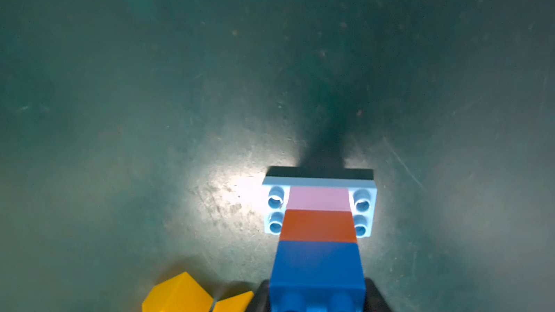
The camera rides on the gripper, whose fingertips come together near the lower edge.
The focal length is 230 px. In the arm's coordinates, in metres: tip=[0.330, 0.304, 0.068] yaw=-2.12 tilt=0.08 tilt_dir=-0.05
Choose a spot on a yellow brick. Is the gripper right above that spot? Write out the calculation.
Yellow brick: at (177, 303)
Spot straight below the gripper: (309, 296)
Offset right in the image ≈ -0.089 m
Offset up in the image ≈ -0.057 m
Image right, in the arm's axes = (cos(yaw), sin(yaw)) = (cos(-2.12), sin(-2.12)) = (-0.522, -0.853)
Image up, in the arm's axes = (-sin(yaw), cos(yaw)) = (0.853, -0.522)
Move = offset right × image right + offset up × image up = -0.089 × (-0.522, -0.853) + (-0.057) × (0.853, -0.522) = (-0.002, 0.106) m
New position = tip + move = (0.330, 0.304) + (-0.002, 0.106) = (0.328, 0.410) m
Distance to move = √((-0.002)² + 0.106²) = 0.106 m
Lined up (within 0.02 m)? 0.106 ≥ 0.02, so no
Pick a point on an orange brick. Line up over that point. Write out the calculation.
Orange brick: at (307, 225)
Spot straight below the gripper: (309, 296)
Offset right in the image ≈ -0.002 m
Offset up in the image ≈ 0.020 m
Image right, in the arm's axes = (cos(yaw), sin(yaw)) = (cos(-2.12), sin(-2.12)) = (-0.522, -0.853)
Image up, in the arm's axes = (-sin(yaw), cos(yaw)) = (0.853, -0.522)
Move = offset right × image right + offset up × image up = -0.002 × (-0.522, -0.853) + 0.020 × (0.853, -0.522) = (0.018, -0.009) m
New position = tip + move = (0.330, 0.304) + (0.018, -0.009) = (0.348, 0.295) m
Distance to move = √(0.018² + (-0.009)²) = 0.02012 m
Lined up before the move (within 0.02 m)? 0.02012 ≥ 0.02, so no
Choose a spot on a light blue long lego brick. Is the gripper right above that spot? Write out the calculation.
Light blue long lego brick: at (362, 189)
Spot straight below the gripper: (309, 296)
Offset right in the image ≈ 0.026 m
Offset up in the image ≈ 0.022 m
Image right, in the arm's axes = (cos(yaw), sin(yaw)) = (cos(-2.12), sin(-2.12)) = (-0.522, -0.853)
Image up, in the arm's axes = (-sin(yaw), cos(yaw)) = (0.853, -0.522)
Move = offset right × image right + offset up × image up = 0.026 × (-0.522, -0.853) + 0.022 × (0.853, -0.522) = (0.005, -0.034) m
New position = tip + move = (0.330, 0.304) + (0.005, -0.034) = (0.335, 0.270) m
Distance to move = √(0.005² + (-0.034)²) = 0.034 m
Lined up (within 0.02 m)? 0.034 ≥ 0.02, so no
